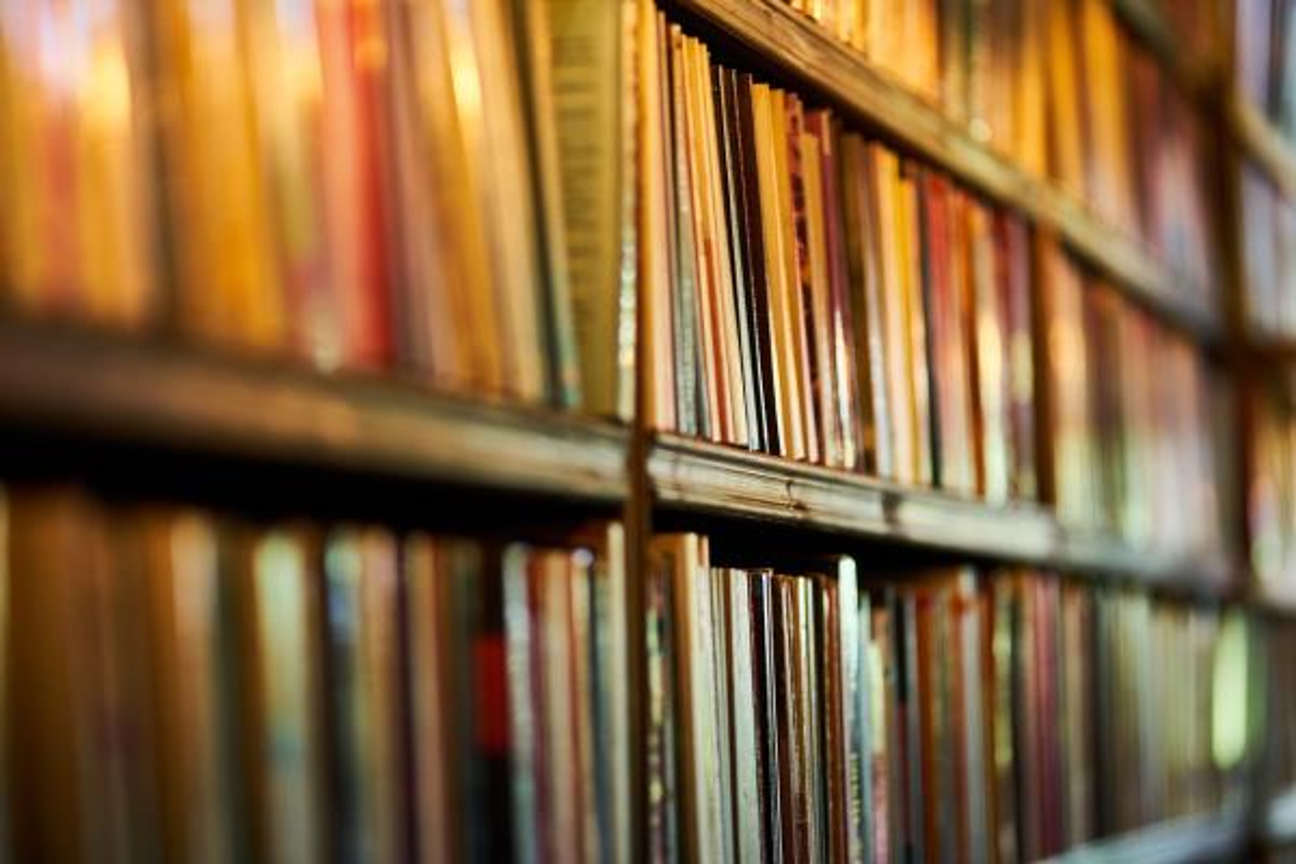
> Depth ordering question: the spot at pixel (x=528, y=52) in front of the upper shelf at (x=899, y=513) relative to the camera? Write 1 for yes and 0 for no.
1
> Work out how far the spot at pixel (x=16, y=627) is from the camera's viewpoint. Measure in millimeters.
I'd estimate 1945 mm.
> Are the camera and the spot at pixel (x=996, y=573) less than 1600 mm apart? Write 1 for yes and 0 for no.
0
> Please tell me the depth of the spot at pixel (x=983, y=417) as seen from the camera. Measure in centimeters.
Looks like 329 cm.
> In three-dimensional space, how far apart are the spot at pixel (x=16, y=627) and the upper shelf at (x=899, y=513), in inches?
Approximately 50 in.
